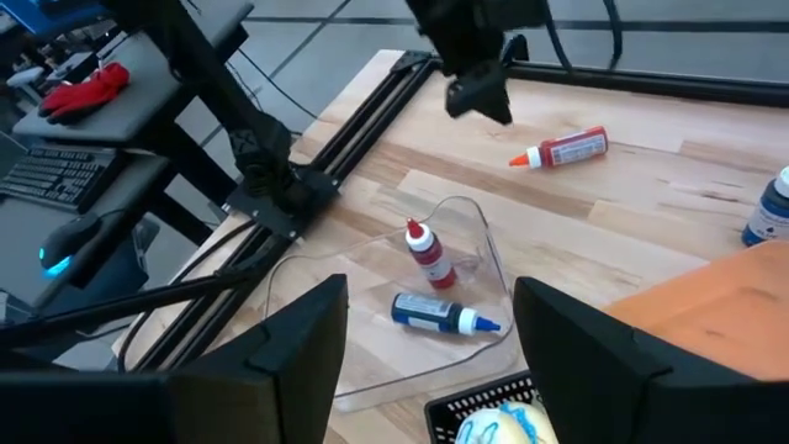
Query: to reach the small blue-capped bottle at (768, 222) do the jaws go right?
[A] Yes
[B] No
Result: A
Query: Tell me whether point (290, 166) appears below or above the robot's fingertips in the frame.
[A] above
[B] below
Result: A
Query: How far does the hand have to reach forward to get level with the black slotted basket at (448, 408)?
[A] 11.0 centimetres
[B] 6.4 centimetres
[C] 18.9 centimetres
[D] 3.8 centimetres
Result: C
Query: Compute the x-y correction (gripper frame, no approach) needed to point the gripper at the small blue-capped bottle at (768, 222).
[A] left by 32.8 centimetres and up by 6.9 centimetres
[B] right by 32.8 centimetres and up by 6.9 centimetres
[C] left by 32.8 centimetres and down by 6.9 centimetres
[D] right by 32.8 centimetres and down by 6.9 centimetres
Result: D
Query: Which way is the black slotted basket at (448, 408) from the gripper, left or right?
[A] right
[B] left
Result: A
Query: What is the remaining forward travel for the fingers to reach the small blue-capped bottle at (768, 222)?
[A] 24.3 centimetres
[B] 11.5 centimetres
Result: A
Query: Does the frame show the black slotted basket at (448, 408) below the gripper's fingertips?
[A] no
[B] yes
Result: B
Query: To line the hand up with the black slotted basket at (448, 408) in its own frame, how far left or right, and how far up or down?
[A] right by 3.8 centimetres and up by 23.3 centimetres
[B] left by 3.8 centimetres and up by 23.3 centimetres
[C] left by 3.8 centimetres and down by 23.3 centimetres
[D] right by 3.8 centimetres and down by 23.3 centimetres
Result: D
